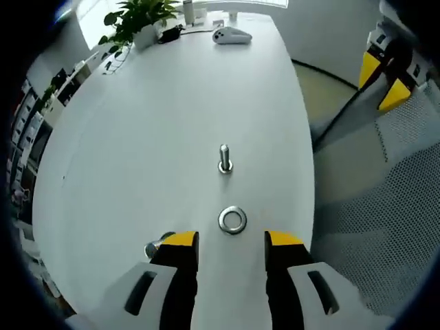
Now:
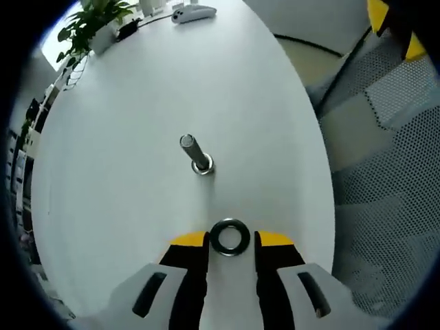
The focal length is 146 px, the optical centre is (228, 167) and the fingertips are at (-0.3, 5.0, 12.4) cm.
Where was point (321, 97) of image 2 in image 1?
[320, 134]
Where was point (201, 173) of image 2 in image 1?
[222, 172]
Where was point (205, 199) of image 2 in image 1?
[220, 192]
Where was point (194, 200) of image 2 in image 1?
[213, 190]
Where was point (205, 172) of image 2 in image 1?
[225, 172]
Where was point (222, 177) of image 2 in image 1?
[237, 177]
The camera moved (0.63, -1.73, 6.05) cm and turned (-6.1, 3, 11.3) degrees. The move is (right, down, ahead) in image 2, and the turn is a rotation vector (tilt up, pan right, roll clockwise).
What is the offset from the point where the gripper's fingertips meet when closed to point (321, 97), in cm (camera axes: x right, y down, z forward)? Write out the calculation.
Same point in image 1: (320, 134)
Lens distortion: too large to triangulate
Depth ~ 14.9 cm
Right of the camera ~ 12.4 cm
Down from the camera ~ -9.4 cm
From the fingertips = (right, down, depth) - fingertips = (12.4, -9.4, 14.9) - (-0.3, 5.0, 12.4) = (12.7, -14.4, 2.5) cm
Between the fingers? no
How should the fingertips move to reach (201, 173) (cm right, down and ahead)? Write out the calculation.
Same point in image 1: (222, 172)
Lens distortion: small
Corrected for the turn = (222, 172) rotated by (6.1, -3, -11.3) degrees = (214, 158)
Shift in y = 158 - 173 = -15 px
Pixels from centre = 158 - 167 = -9 px
Depth = (focal length * move down - pixels from centre * move ahead) / shift = (146 * (-1.73) - (-9) * 6.05) / (-15) = (-252.58 - (-54.45)) / (-15) = -198.13 / (-15) = 13.2 cm
Right of the camera = (x - centre x) * depth / focal length = (201 - 228) * 13.2 / 146 = -2.4 cm
Down from the camera = (y - centre y) * depth / focal length = (173 - 167) * 13.2 / 146 = 0.5 cm
From the fingertips = (right, down, depth) - fingertips = (-2.4, 0.5, 13.2) - (-0.3, 5.0, 12.4) = (-2.1, -4.5, 0.8) cm
Between the fingers? no
